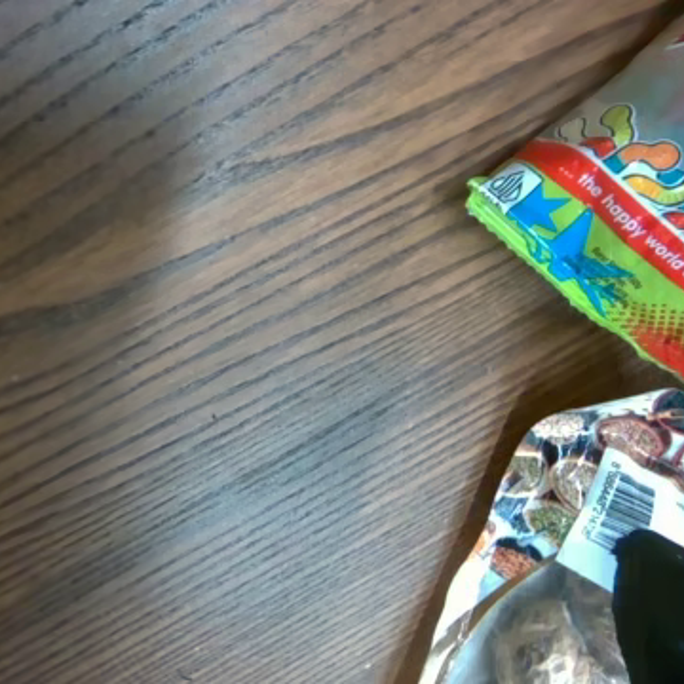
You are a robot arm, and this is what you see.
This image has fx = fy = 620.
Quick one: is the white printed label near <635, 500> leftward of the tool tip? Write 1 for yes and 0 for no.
0

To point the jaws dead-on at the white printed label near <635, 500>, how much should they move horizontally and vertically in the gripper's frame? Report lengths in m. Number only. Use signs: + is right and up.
(0.101, -0.045)

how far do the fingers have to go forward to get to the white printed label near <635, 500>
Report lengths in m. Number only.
0.067

